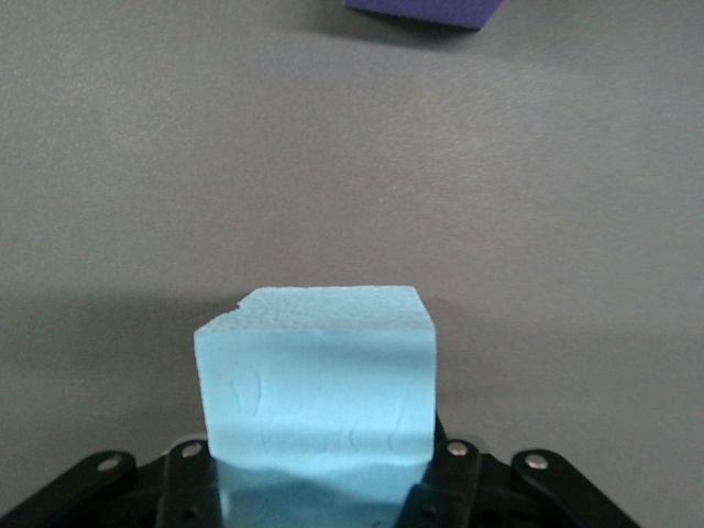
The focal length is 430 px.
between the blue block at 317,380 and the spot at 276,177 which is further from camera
the spot at 276,177
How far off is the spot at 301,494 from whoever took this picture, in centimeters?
10.8 cm
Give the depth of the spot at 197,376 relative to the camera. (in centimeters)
18.9 cm
